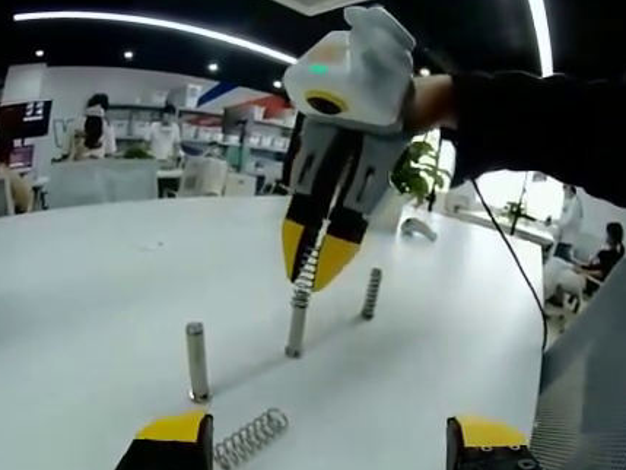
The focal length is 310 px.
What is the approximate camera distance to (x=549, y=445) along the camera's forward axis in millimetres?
154

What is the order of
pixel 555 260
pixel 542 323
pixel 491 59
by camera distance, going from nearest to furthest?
pixel 542 323
pixel 555 260
pixel 491 59

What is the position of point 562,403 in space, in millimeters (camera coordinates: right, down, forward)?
(236, 152, 187)

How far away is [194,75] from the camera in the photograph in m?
3.966

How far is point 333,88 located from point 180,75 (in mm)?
4830

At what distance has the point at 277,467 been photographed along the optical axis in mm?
137

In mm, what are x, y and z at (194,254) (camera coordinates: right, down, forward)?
(-198, 28, 490)

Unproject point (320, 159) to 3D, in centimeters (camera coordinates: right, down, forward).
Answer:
(0.5, -5.8, 23.3)

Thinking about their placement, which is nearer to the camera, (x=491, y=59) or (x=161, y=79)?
(x=491, y=59)

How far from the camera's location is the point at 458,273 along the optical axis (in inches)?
23.35

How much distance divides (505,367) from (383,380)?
15.1 cm

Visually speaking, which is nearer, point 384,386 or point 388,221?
point 384,386

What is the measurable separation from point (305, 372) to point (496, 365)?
8.02 inches

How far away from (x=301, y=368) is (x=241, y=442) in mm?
95

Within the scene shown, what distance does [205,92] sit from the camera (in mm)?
4124

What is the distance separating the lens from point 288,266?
0.788 ft

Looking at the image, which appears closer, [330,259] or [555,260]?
[330,259]

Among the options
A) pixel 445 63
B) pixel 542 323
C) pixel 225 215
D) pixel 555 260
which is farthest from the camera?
pixel 445 63

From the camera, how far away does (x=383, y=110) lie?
175 mm

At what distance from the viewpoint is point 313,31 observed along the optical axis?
3.454 meters

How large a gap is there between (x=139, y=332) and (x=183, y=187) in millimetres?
2846

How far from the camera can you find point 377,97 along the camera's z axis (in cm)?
16.9

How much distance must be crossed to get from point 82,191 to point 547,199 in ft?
14.123
